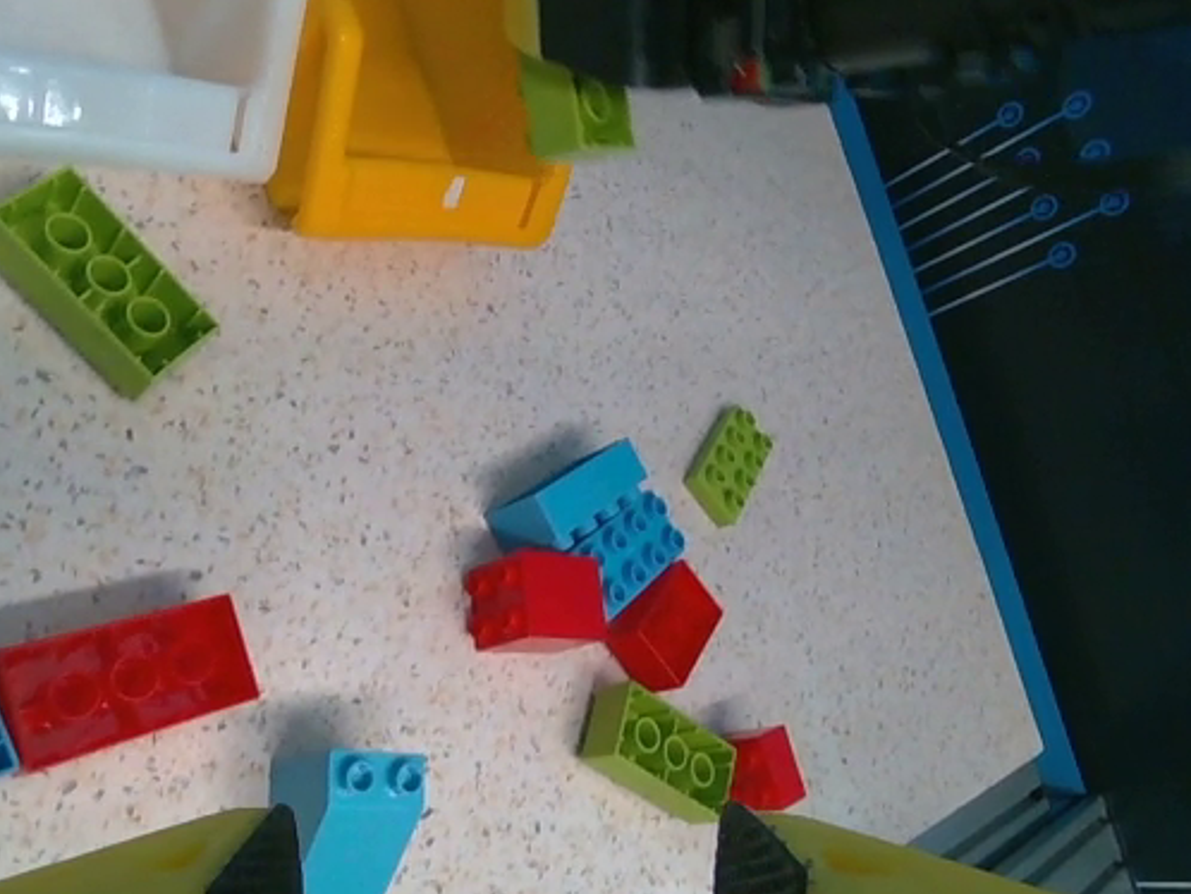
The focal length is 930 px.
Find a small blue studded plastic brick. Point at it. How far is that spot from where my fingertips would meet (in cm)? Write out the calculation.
Where the fingertips would meet: pixel (509, 859), depth ≈ 9.3 cm
Small blue studded plastic brick: pixel (632, 548), depth ≈ 38.5 cm
Forward = object depth − fingertip depth = 38.5 − 9.3 = 29.2 cm
Right of the fingertips ≈ 5.5 cm
Down from the fingertips ≈ -2.1 cm
Total distance = √(forward² + right² + down²) = √(29.2² + 5.5² + (-2.1)²) = 29.8 cm
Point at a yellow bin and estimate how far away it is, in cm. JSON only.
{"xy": [405, 125], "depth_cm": 39.9}
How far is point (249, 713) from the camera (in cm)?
28.6
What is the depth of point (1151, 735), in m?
0.617
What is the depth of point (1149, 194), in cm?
60.0
